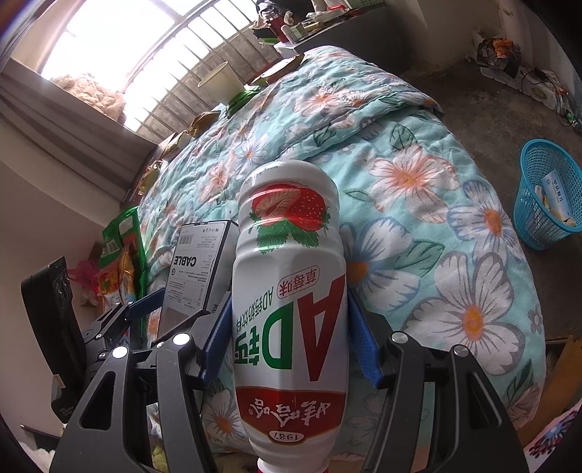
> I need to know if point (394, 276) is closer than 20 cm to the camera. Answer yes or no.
Yes
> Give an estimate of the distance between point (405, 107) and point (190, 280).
26.0 cm
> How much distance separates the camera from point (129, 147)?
112.6 cm
